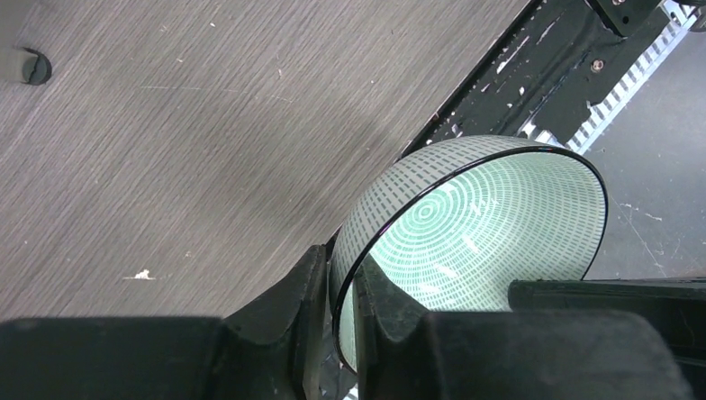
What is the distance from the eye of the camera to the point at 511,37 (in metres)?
0.33

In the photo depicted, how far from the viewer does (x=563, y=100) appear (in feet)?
1.15

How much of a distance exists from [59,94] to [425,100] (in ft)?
0.88

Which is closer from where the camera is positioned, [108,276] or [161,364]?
[161,364]

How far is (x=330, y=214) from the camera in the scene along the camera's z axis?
0.33m

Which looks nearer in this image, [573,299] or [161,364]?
[161,364]

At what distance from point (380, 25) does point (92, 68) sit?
0.689ft

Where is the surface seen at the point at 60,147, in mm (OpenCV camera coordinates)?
(-207, -37, 268)

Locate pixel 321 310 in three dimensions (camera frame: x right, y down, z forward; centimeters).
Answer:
(-0.9, 3.1, 11.0)

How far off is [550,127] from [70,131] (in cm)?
38.6

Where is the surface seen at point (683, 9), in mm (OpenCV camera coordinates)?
(302, -174, 362)

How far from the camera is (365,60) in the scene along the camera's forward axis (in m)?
0.31

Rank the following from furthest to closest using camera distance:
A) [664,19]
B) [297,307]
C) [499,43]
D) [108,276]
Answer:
1. [664,19]
2. [499,43]
3. [108,276]
4. [297,307]

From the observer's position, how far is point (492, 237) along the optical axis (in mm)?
175

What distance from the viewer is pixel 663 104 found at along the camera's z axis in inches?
14.83

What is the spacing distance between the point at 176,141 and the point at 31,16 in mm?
117

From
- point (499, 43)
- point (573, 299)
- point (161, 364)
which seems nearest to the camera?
point (161, 364)

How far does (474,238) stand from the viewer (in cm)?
17.5

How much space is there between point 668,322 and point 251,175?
260mm

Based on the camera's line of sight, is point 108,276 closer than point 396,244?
No

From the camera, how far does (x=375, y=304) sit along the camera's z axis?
85 millimetres

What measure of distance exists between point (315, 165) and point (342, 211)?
0.147 ft

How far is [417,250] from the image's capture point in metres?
0.17
